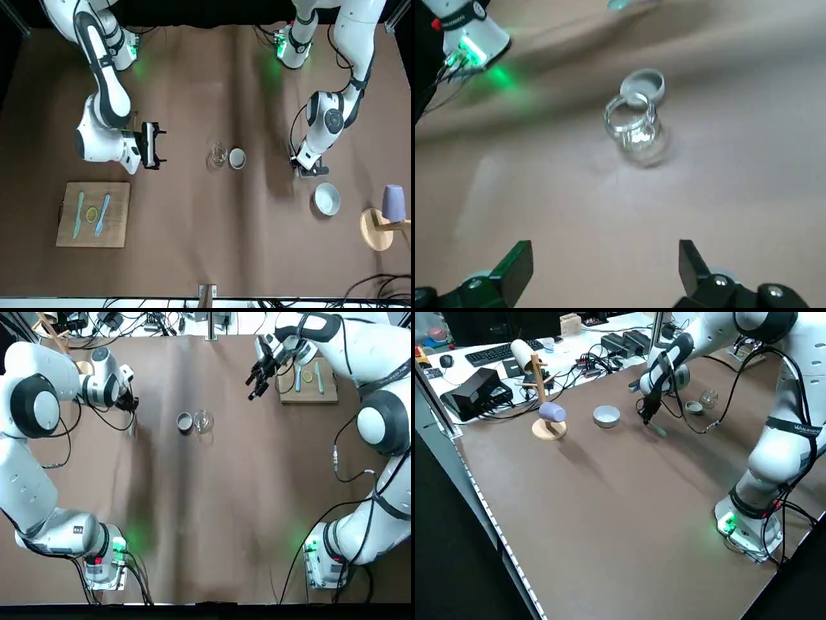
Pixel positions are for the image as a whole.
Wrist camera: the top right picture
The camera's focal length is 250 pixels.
**Question:** is the bottle at (633, 132) behind the surface at (498, 272) depth-wise
Write 1 for yes and 0 for no.
**Answer:** 1

**Question:** I'd like to know the distance between the bottle at (633, 132) and the surface at (740, 207). In millimetres, please. Just the number.
**Answer:** 181

**Question:** What's the front-to-back distance from the surface at (705, 206) to the surface at (735, 63), relative to the camera, in millimetres? Just the number.
**Answer:** 112

**Question:** distance between the surface at (496, 72) and the surface at (498, 272), in millimetres? Just the number.
**Answer:** 757

**Question:** The surface at (695, 73) and the surface at (740, 207): which one is nearer to the camera?
**Answer:** surface at (740, 207)

**Question:** Along the viewing direction, how far away is the surface at (624, 233), in millimetres? Just the number.
**Answer:** 344

**Question:** Tell me how far it is between the surface at (735, 63) and the surface at (695, 73). In millimetres, please. Just the number.
**Answer:** 69

